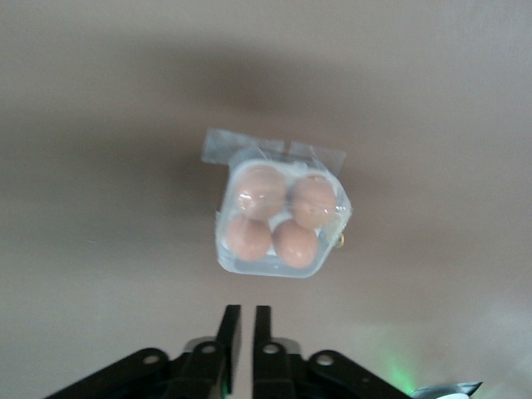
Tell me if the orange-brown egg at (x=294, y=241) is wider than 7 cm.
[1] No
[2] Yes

1

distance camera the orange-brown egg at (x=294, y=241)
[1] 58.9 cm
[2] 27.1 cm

2

